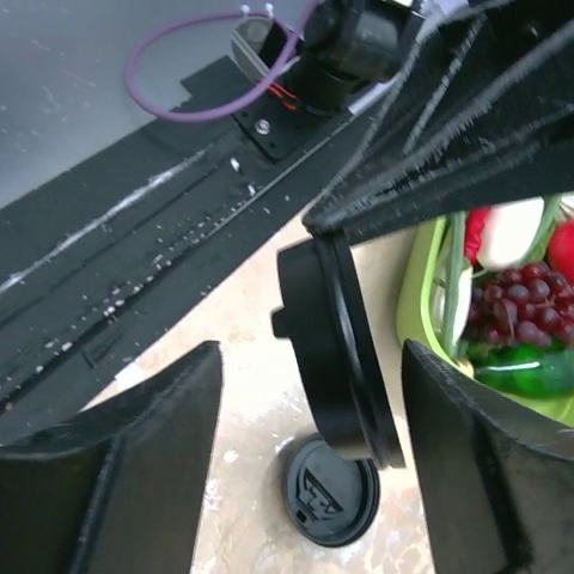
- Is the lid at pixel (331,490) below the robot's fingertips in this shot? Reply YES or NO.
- YES
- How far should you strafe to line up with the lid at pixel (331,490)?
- 1.5 cm to the right
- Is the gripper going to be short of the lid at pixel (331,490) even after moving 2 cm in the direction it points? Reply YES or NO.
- YES
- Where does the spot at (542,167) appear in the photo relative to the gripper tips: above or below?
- above
